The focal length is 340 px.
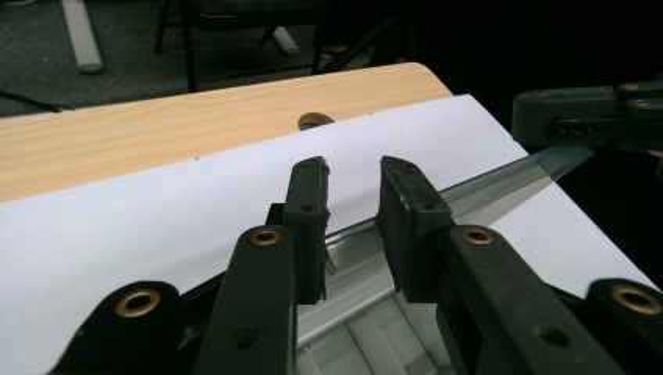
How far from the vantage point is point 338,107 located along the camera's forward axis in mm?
434

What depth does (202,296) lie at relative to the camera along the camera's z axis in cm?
6.9

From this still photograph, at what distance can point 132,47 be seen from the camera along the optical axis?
1.25 metres

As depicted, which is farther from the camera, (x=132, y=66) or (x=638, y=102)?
(x=132, y=66)

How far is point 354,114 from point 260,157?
0.16m

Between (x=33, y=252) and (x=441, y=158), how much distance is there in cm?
38.0

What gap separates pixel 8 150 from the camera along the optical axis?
28.3cm

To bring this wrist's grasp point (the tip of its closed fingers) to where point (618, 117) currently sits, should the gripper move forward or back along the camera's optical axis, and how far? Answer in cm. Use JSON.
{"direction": "forward", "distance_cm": 3.8}

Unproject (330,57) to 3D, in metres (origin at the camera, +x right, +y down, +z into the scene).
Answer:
(-0.004, -0.592, 1.533)

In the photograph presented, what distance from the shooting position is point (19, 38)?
1129 mm

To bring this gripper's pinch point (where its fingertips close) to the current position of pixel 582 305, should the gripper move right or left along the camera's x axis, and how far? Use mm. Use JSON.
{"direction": "right", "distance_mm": 37}

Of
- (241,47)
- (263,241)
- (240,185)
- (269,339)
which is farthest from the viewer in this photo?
(241,47)

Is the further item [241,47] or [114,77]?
[241,47]

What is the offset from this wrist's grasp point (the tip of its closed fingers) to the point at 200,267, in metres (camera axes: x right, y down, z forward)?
(-0.108, 0.058, 0.142)

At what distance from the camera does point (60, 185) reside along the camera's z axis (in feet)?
0.92

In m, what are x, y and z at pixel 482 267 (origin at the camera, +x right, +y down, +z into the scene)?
(0.029, 0.015, 0.064)

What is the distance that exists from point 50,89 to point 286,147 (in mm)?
1133

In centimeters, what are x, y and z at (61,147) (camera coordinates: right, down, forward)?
(-23.9, -3.6, 29.8)

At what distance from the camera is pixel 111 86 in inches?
44.44

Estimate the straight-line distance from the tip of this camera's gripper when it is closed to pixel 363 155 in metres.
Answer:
0.26

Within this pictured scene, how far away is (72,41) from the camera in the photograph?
114.4cm

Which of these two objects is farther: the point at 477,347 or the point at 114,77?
the point at 114,77

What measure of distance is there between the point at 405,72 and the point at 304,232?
0.50 m

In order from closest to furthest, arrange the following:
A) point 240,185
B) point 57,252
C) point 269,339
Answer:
point 269,339, point 57,252, point 240,185

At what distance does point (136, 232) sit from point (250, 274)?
0.766 feet

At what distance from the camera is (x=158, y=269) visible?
0.803 ft

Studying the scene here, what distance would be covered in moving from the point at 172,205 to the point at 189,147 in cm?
8.2
